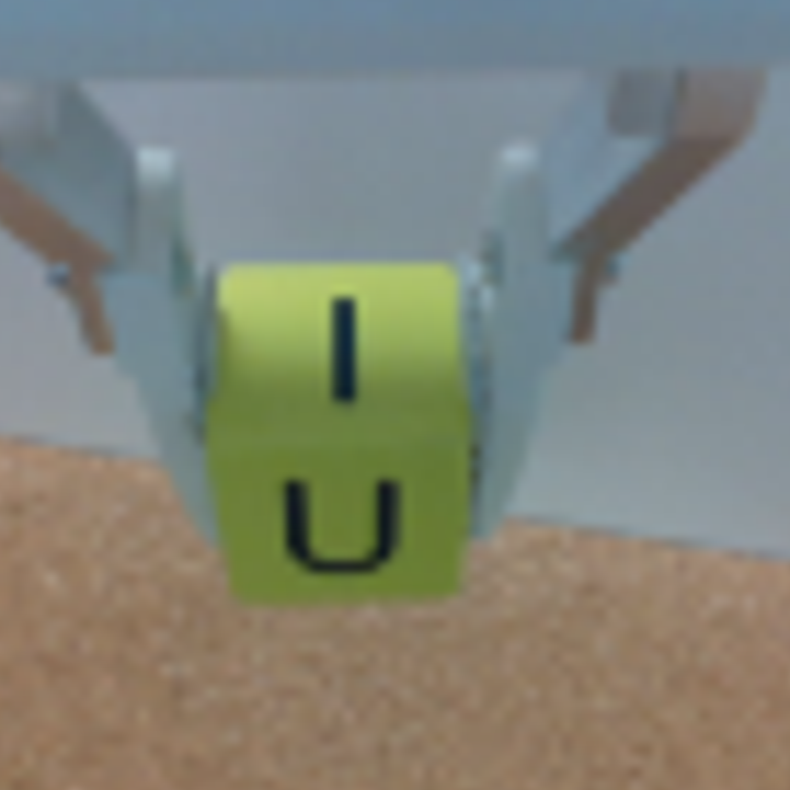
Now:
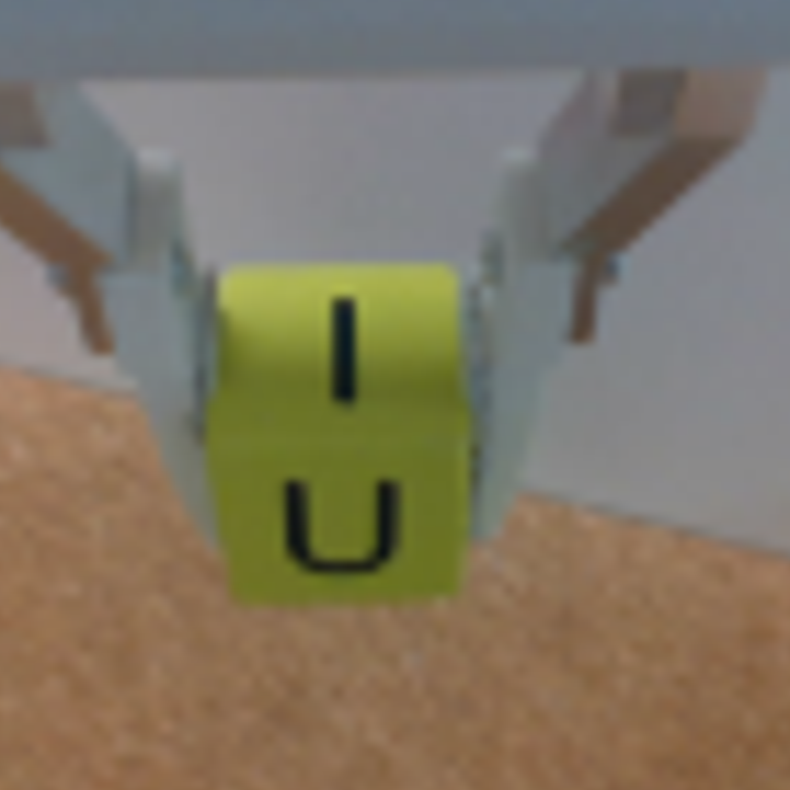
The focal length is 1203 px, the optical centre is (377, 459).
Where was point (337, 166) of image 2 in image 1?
out of view
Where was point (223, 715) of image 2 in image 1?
out of view
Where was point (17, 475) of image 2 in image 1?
[525, 613]
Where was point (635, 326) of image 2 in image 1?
out of view
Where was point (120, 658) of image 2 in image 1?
[680, 767]
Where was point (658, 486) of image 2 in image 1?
out of view
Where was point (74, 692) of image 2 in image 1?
out of view
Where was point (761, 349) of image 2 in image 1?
out of view
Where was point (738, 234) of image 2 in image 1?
out of view
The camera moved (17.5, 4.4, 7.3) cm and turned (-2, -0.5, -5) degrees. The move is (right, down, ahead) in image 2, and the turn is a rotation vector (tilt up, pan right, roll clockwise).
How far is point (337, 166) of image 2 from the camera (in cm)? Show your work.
In image 1: out of view, so can't triangulate
Depth by eye ≈ 37.4 cm
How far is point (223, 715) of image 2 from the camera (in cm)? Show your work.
In image 1: out of view, so can't triangulate
Depth by eye ≈ 34.3 cm
